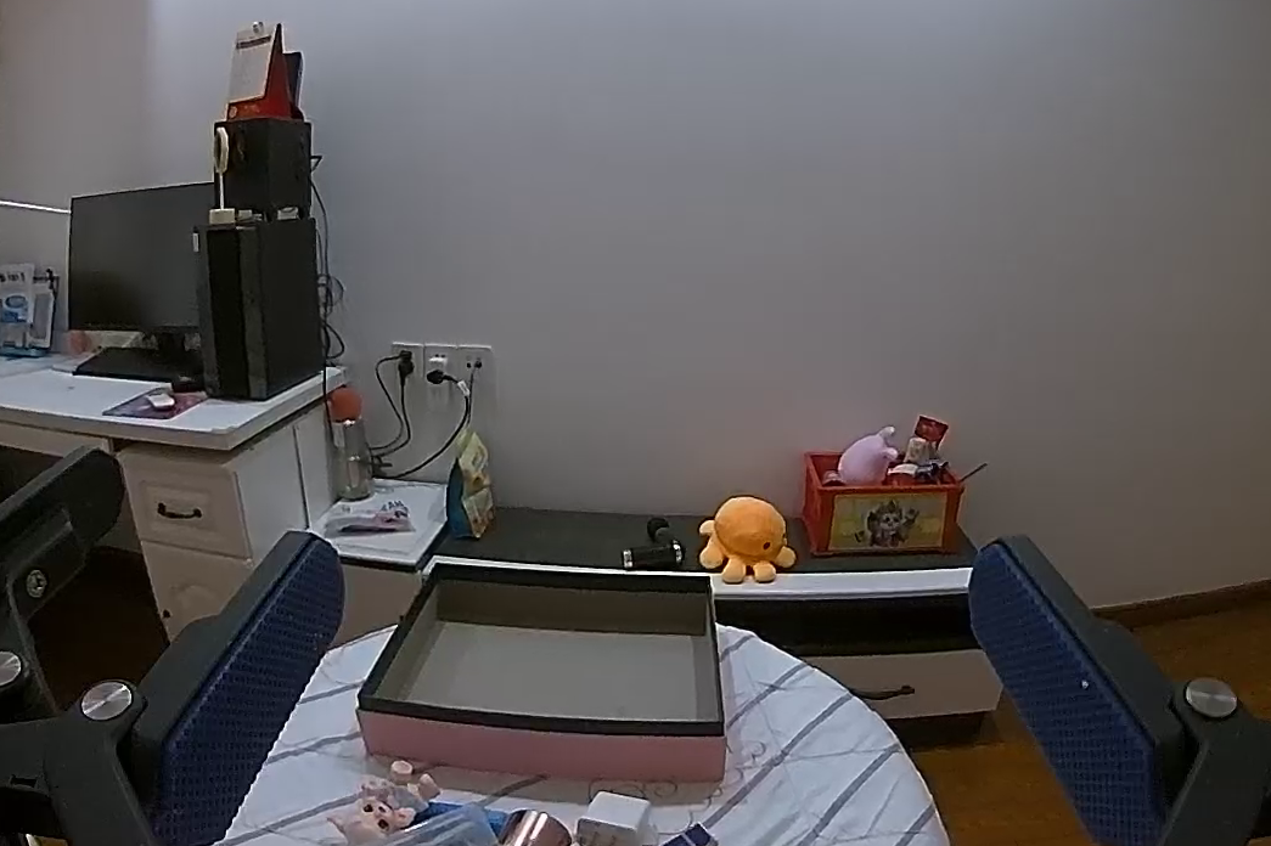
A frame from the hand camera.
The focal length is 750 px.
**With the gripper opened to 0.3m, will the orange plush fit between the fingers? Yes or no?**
yes

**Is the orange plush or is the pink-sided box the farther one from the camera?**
Ranking the orange plush and the pink-sided box by depth, the farther comes out as the orange plush.

